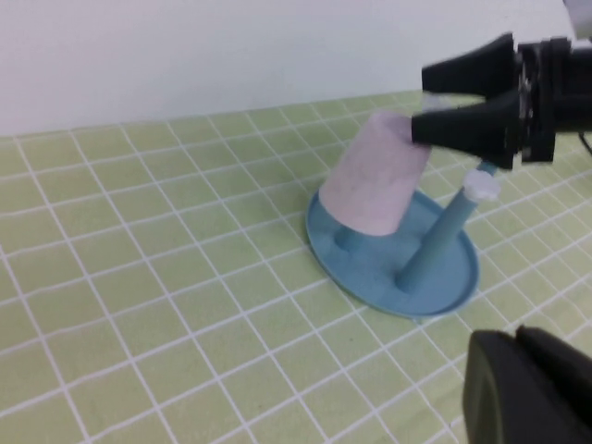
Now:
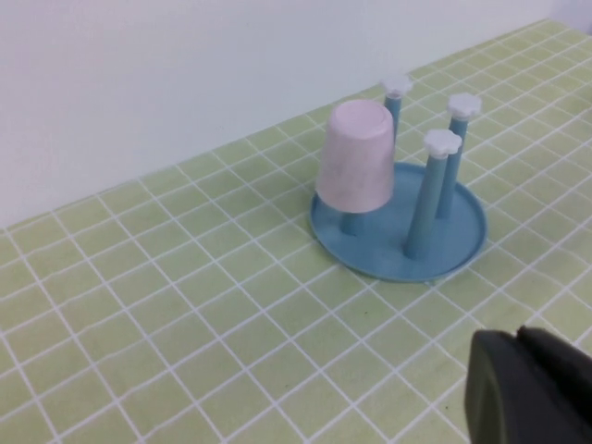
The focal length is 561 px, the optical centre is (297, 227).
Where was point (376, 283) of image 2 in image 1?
[364, 309]
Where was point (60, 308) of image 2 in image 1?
[9, 258]
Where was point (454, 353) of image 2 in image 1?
[434, 404]
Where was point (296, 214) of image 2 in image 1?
[290, 211]
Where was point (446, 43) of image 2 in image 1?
hidden
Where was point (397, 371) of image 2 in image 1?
[377, 412]
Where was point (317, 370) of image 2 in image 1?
[295, 395]
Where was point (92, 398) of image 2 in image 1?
[35, 378]
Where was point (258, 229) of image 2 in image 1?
[248, 219]
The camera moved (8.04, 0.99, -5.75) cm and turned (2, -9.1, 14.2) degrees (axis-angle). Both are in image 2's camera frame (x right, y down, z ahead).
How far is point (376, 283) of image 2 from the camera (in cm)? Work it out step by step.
In image 1: (364, 309)
Lens distortion: small
Without the rotation = (364, 309) rotated by (-2, 9.1, -14.2) degrees = (478, 301)
Parallax in x = 478 - 376 = 102 px
Pixels from centre = 478 - 297 = 181 px
Depth = (focal length * move right - pixels from centre * move ahead) / parallax = (561 * 8.04 - 181 * (-5.75)) / 102 = (4510.44 - (-1040.75)) / 102 = 5551.19 / 102 = 54.4 cm
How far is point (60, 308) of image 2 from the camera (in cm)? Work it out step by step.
In image 1: (9, 258)
Lens distortion: small
Without the rotation = (9, 258) rotated by (-2, 9.1, -14.2) degrees = (129, 330)
Parallax in x = 129 - 60 = 69 px
Pixels from centre = 129 - 297 = -168 px
Depth = (focal length * move right - pixels from centre * move ahead) / parallax = (561 * 8.04 - (-168) * (-5.75)) / 69 = (4510.44 - 966) / 69 = 3544.44 / 69 = 51.4 cm
